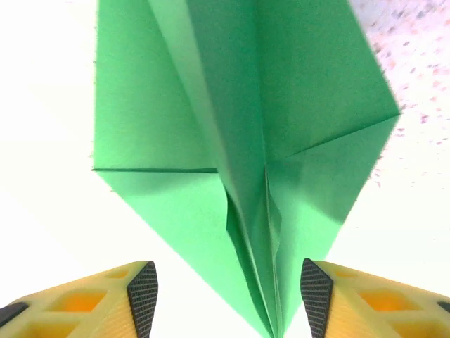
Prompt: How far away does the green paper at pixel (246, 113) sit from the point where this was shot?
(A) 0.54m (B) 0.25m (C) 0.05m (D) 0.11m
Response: (D)

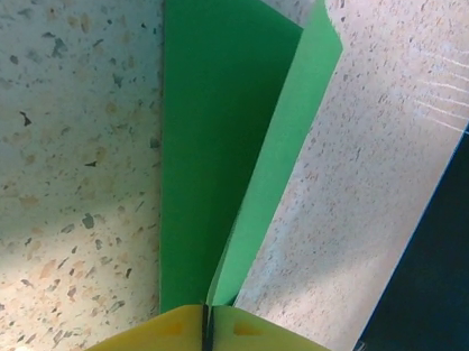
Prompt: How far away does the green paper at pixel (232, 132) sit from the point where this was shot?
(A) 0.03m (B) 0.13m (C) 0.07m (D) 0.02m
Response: (B)

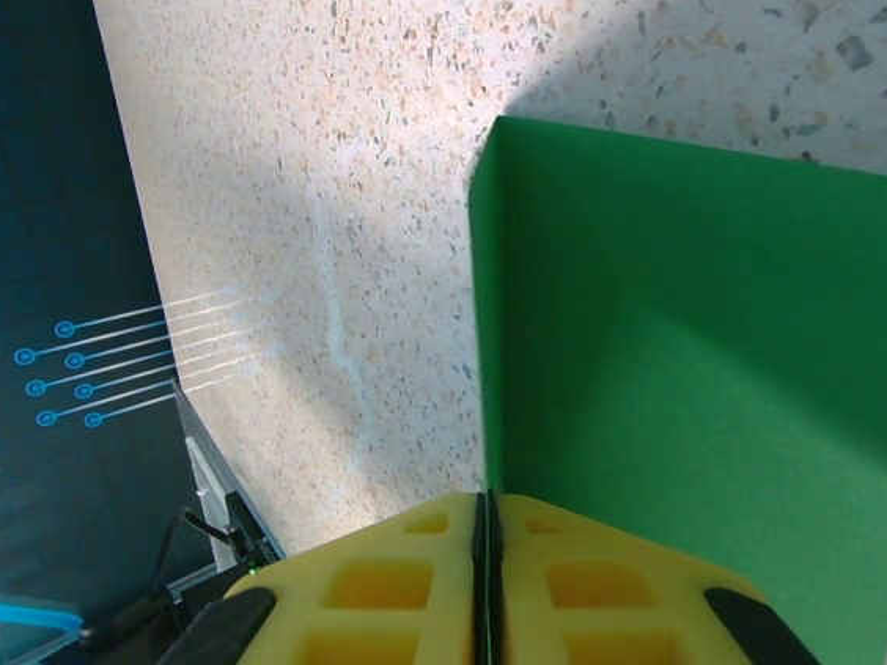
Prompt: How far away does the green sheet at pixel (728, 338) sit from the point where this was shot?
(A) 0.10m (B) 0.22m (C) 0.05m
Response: (A)

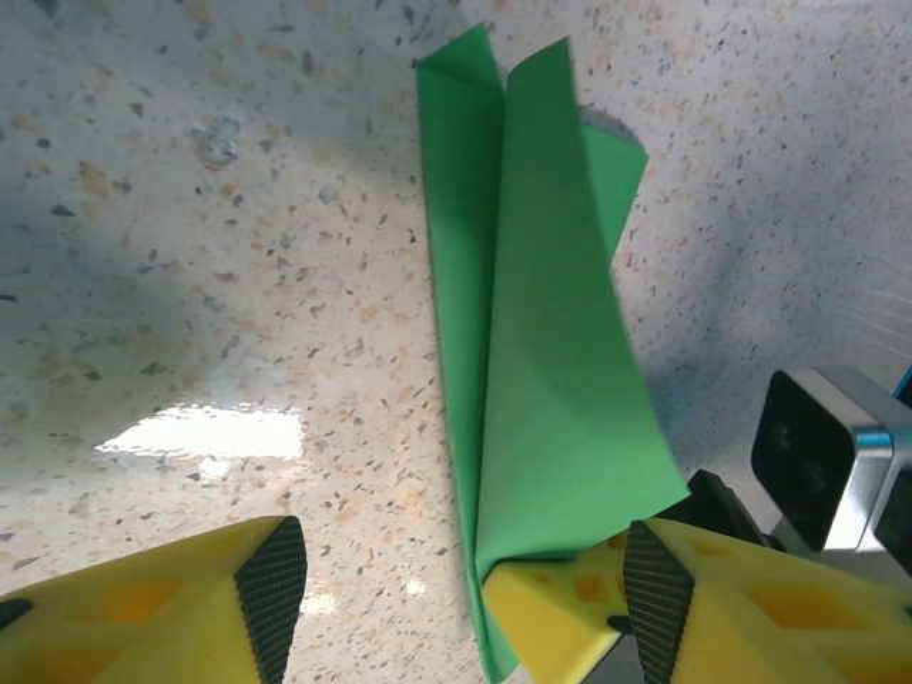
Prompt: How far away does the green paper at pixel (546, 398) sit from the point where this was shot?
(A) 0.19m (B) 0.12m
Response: (B)

